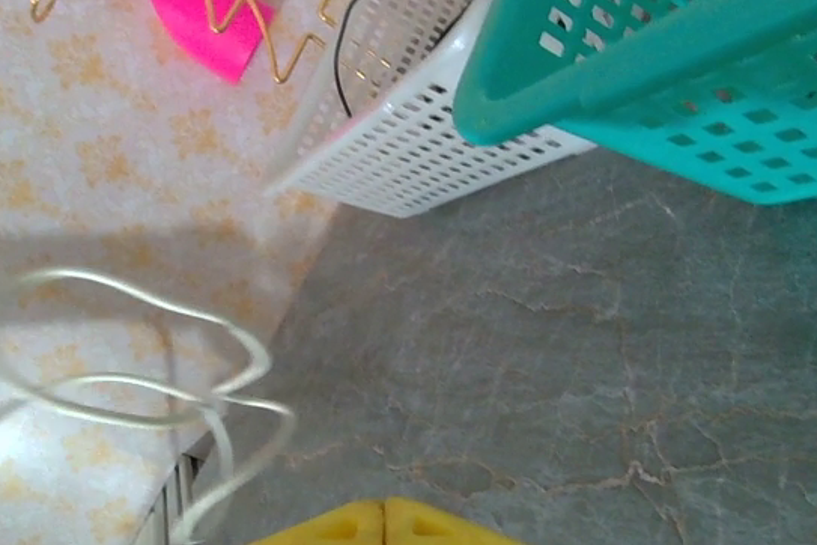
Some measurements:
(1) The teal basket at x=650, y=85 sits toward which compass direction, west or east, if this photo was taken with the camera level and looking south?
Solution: West.
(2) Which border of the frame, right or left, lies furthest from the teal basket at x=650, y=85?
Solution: Left.
